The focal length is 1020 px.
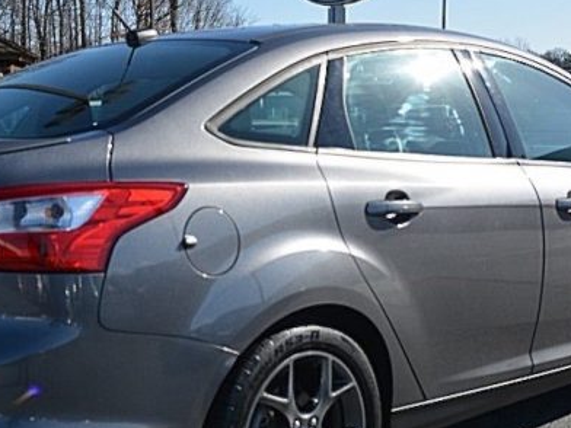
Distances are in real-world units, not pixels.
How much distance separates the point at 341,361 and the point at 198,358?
609mm

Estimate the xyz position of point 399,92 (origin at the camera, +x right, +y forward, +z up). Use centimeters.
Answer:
(41, 372, 44)

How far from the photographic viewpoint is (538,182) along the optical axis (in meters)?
4.05

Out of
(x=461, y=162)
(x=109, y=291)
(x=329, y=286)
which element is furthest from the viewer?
(x=461, y=162)

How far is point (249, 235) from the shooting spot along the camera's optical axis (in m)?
2.95

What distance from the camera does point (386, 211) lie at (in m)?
3.37

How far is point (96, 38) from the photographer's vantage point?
163ft

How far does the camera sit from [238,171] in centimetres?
301

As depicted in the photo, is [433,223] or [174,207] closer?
[174,207]

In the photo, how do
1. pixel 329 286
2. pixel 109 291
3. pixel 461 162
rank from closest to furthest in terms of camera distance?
1. pixel 109 291
2. pixel 329 286
3. pixel 461 162

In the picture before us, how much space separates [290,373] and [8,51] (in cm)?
2214

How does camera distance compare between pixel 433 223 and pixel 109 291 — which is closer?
pixel 109 291

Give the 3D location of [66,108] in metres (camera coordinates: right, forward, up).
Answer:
(-0.70, 3.24, 0.34)

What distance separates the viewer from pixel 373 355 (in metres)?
3.40

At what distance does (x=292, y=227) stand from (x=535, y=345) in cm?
140

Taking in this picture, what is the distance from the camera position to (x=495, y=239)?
3772 mm

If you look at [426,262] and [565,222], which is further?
[565,222]

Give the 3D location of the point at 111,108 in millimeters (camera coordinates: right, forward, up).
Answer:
(-534, 3120, 324)

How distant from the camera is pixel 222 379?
287 cm

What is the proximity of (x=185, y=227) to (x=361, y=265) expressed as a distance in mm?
691

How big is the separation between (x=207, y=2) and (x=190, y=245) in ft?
162

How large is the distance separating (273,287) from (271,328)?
136 mm

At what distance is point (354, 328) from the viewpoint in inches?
130
